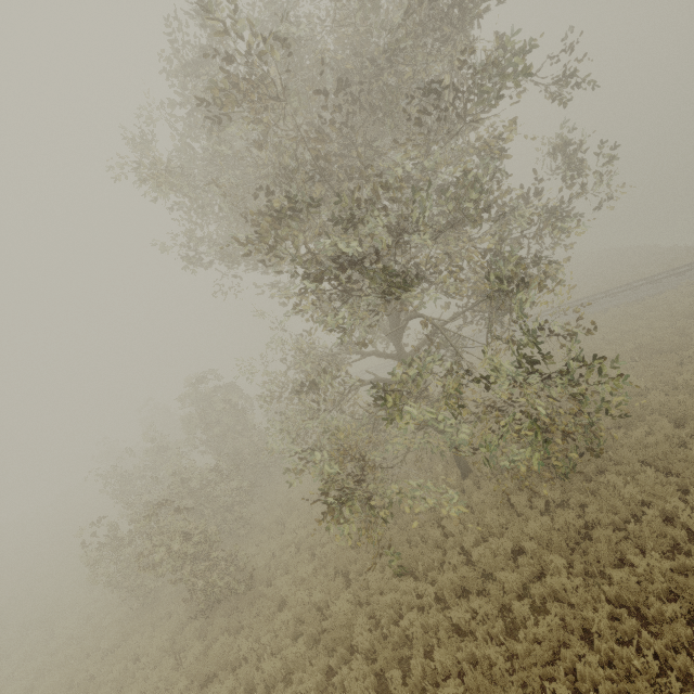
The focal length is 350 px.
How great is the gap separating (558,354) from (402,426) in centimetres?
1805

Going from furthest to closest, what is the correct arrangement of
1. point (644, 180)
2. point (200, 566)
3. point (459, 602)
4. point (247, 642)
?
point (644, 180), point (200, 566), point (247, 642), point (459, 602)

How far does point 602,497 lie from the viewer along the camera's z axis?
30.3 feet

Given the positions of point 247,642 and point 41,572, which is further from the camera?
point 41,572

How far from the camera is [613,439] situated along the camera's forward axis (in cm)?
1199

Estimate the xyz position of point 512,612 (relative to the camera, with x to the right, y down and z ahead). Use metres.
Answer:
(3.82, 6.12, 8.01)

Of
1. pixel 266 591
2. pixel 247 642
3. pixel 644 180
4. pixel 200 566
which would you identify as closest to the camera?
pixel 247 642

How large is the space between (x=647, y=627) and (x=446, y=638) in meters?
3.89

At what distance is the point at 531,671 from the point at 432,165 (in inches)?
382

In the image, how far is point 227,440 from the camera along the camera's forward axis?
19.1m

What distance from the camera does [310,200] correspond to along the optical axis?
557 cm

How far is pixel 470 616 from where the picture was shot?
309 inches

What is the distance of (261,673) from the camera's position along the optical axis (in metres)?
9.26

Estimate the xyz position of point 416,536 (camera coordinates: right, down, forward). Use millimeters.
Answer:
(2286, 6186, 11344)

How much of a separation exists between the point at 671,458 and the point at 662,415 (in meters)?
2.26

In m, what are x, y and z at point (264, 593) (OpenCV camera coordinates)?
(-2.70, 8.03, 11.30)

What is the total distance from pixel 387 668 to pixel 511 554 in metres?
4.19

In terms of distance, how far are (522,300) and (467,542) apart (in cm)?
744

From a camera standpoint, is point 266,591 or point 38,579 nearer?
point 266,591

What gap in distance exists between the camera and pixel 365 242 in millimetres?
11922

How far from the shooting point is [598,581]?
7.63 m
